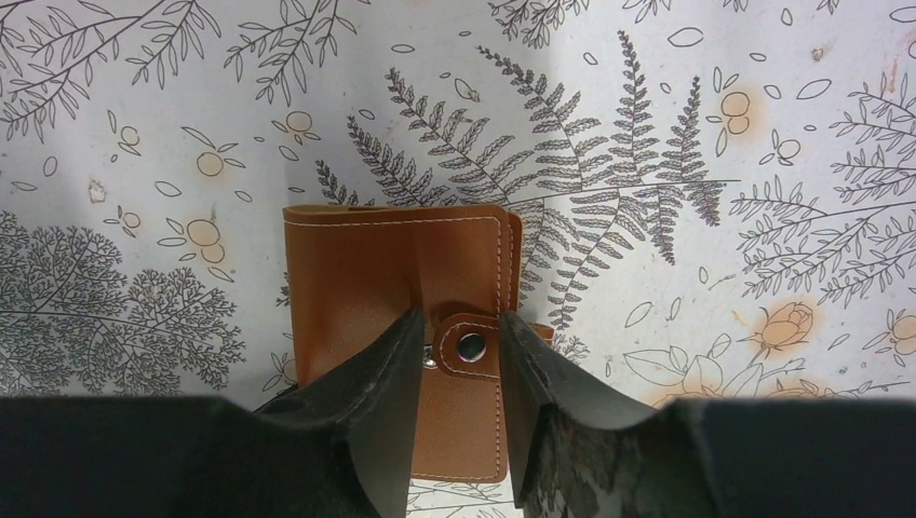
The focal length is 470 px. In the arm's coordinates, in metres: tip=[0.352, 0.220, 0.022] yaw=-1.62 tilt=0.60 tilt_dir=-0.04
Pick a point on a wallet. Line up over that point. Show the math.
Wallet: pixel (382, 261)
Where the gripper would land: (459, 320)
Gap right in the image ≈ -0.023 m
Gap up in the image ≈ 0.020 m
Image right, in the arm's axes = (cos(yaw), sin(yaw)) = (cos(-1.62), sin(-1.62)) = (-0.049, -0.999)
Image up, in the arm's axes = (-sin(yaw), cos(yaw)) = (0.999, -0.049)
Move = gap right · image right + gap up · image up = -0.023 · (-0.049, -0.999) + 0.020 · (0.999, -0.049) = (0.021, 0.022) m
Target = tip + move = (0.352, 0.220) + (0.021, 0.022) = (0.373, 0.242) m
Length of the move = √(0.021² + 0.022²) = 0.030 m
Lined up to begin with (within 0.02 m)? 0.030 ≥ 0.02, so no
